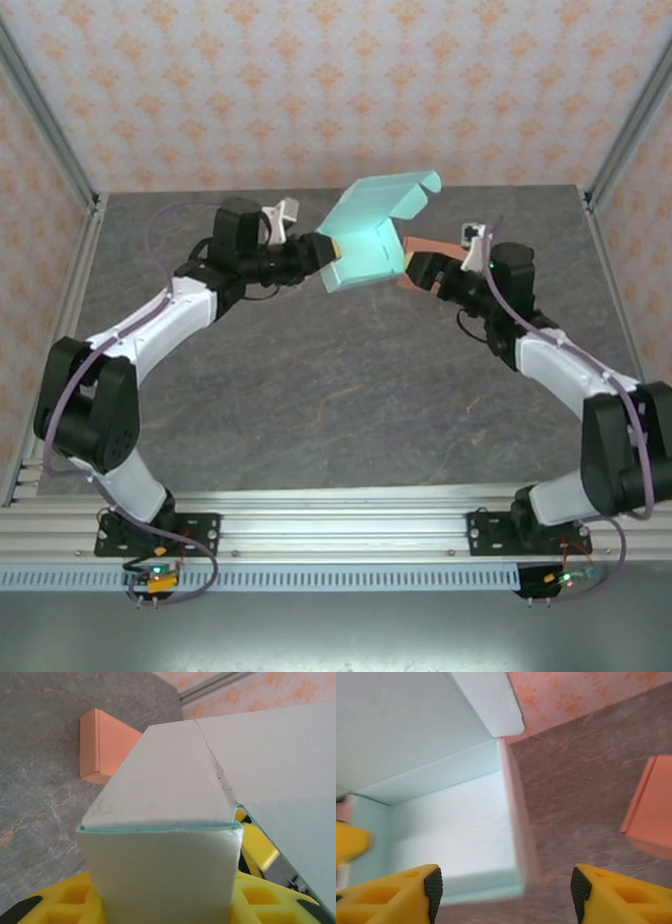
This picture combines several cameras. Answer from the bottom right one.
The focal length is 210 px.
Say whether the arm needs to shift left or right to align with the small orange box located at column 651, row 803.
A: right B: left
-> A
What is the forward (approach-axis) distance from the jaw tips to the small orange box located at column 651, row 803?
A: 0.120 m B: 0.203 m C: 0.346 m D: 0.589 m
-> A
